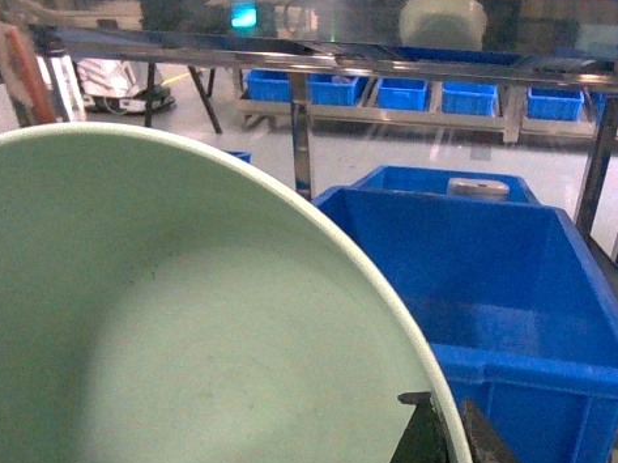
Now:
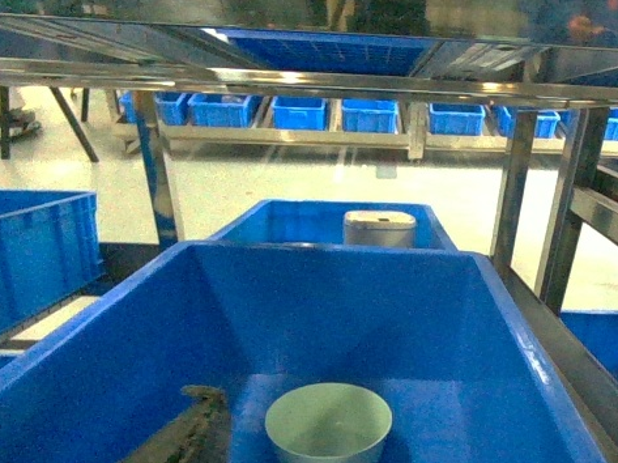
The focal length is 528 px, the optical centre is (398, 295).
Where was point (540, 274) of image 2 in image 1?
[616, 242]
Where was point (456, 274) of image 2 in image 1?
[540, 222]
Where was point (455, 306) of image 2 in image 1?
[538, 250]
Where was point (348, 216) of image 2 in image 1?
[451, 181]
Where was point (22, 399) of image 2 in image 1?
hidden
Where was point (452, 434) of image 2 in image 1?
[528, 343]
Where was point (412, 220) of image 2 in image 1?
[506, 187]
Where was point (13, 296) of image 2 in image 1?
hidden
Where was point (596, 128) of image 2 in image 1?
out of view
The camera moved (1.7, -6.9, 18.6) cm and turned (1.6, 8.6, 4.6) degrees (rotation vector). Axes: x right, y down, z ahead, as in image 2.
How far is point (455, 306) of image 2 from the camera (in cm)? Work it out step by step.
Match in image 1: (538, 250)
Lens distortion: small
Without the rotation = (538, 250) rotated by (-1.6, -8.6, -4.6) degrees = (452, 258)
Shift in y = 258 − 306 = -48 px
Pixels from centre = 258 − 295 = -37 px
Depth = (focal length × move down − pixels from centre × move ahead) ÷ shift = (528 × (-6.9) − (-37) × 18.6) ÷ (-48) = (-3643.2 − (-688.2)) ÷ (-48) = -2955 ÷ (-48) = 61.6 cm
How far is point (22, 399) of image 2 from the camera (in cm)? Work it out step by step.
Match in image 1: hidden, so can't triangulate
Depth ≈ 32.3 cm
